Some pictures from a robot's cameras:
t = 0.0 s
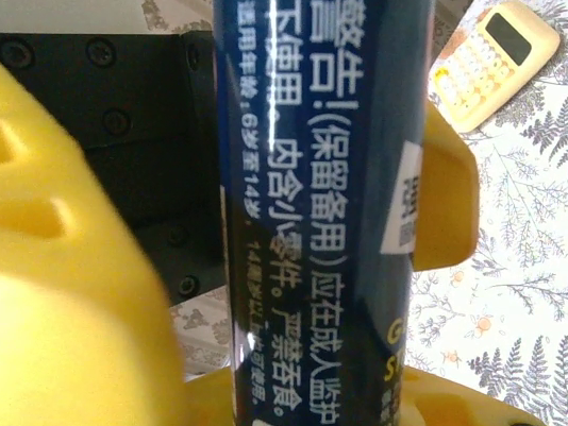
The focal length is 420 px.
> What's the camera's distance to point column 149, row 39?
about 10.0 centimetres
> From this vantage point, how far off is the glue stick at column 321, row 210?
about 4.8 centimetres
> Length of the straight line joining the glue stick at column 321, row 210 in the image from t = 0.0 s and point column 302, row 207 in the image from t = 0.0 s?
about 0.2 centimetres
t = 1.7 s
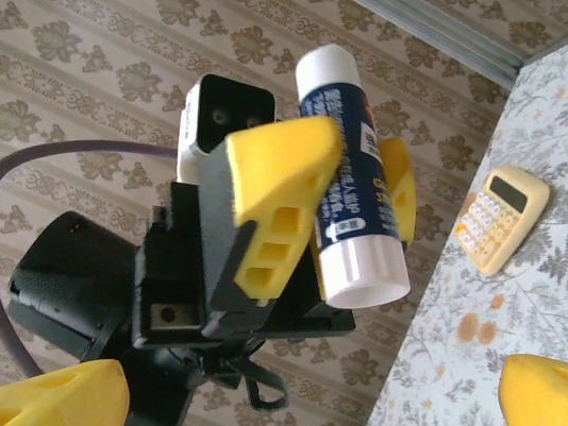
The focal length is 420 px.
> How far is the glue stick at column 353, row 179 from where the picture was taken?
about 12.2 centimetres
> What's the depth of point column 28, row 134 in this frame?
about 67.0 centimetres
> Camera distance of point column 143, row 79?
about 69.1 centimetres
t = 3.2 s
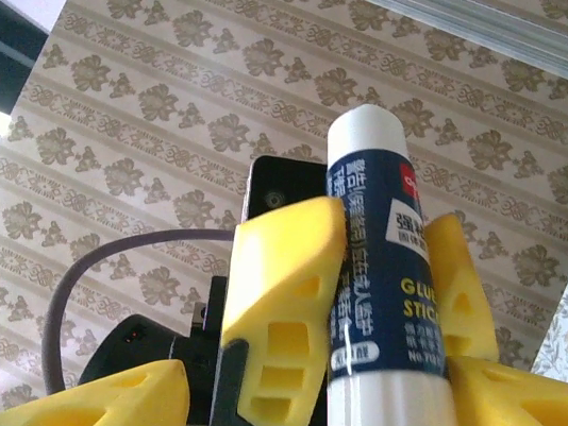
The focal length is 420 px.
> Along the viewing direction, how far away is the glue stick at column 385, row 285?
about 8.2 centimetres
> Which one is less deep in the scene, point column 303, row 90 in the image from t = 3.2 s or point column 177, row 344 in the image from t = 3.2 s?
point column 177, row 344 in the image from t = 3.2 s
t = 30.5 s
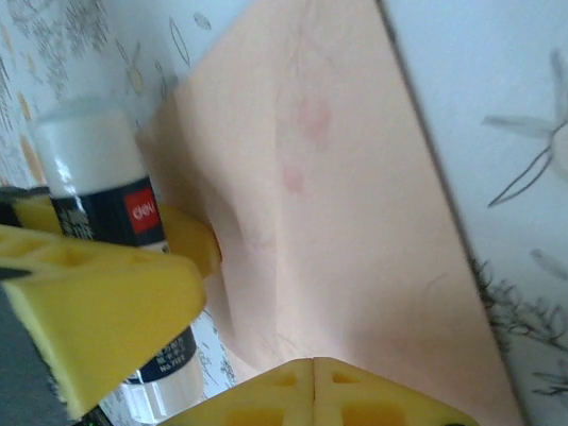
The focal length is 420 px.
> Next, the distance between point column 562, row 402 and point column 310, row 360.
about 4.6 centimetres
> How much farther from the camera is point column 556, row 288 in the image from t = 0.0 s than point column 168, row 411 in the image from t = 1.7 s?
7.3 centimetres
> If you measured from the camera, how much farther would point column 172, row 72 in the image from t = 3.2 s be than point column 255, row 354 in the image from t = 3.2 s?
about 63.9 centimetres
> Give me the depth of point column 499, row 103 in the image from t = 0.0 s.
about 43.1 centimetres
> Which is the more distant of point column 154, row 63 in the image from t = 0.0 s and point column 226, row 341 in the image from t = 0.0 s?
point column 226, row 341 in the image from t = 0.0 s
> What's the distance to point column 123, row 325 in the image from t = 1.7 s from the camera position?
about 22.5 centimetres
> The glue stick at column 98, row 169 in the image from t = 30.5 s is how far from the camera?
about 10.4 centimetres
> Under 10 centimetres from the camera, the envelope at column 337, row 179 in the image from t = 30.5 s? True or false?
true
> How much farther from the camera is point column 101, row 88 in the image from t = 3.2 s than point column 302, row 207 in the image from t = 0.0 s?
69.8 centimetres
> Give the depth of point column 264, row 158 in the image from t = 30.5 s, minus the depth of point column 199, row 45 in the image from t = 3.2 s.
-63.1 centimetres
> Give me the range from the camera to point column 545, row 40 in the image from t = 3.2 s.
about 63.0 centimetres
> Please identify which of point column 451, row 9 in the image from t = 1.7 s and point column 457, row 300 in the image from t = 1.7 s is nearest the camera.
point column 457, row 300 in the image from t = 1.7 s
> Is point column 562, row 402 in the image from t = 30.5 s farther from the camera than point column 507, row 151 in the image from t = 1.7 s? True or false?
false
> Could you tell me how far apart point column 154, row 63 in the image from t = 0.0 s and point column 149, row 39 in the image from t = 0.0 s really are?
about 0.5 centimetres
